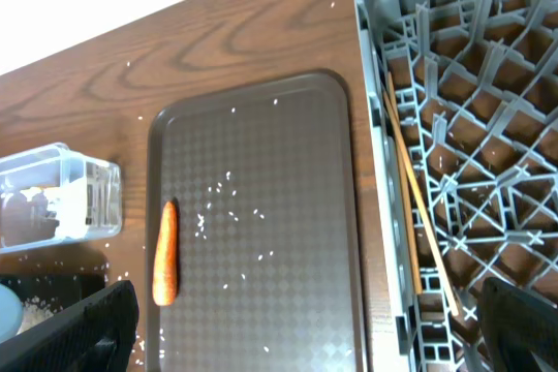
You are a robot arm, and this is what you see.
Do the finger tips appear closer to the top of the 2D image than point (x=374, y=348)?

yes

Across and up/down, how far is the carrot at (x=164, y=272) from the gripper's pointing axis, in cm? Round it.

19 left, 22 down

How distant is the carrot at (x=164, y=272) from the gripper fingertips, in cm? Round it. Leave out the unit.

40

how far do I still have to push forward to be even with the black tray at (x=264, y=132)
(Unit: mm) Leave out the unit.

358

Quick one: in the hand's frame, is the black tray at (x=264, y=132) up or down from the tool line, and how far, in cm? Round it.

5 down

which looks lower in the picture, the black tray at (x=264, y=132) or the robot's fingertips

the robot's fingertips

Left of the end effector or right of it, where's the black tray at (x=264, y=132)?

left

